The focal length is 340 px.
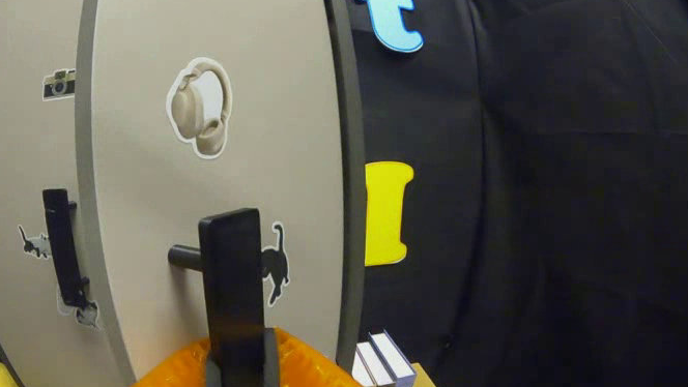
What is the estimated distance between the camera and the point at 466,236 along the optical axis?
930 millimetres

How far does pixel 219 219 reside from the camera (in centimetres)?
10.8

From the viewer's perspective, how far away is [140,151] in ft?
0.341

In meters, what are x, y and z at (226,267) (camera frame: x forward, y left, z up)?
(0.111, 0.041, -0.031)

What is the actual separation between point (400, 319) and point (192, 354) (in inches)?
34.89

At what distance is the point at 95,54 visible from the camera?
81 millimetres

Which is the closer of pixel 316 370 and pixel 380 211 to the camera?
pixel 316 370

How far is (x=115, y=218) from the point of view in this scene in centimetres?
9.5

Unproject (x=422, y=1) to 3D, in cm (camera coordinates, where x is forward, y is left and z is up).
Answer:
(86.5, -29.6, 65.4)

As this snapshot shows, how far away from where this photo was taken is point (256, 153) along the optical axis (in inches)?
6.21

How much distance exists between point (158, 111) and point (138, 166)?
1.05 inches

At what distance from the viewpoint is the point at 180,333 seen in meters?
0.120

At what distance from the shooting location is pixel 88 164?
8.5cm

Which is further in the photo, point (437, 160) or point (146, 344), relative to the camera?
point (437, 160)

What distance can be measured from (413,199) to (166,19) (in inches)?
32.28

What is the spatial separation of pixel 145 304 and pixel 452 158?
0.899 m

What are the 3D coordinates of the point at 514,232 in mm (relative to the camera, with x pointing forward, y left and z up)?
(868, -503, -124)

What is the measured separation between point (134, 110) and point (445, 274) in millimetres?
953

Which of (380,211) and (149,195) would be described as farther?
(380,211)

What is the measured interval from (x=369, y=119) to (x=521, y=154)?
45.9 cm

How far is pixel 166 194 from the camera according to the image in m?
0.116
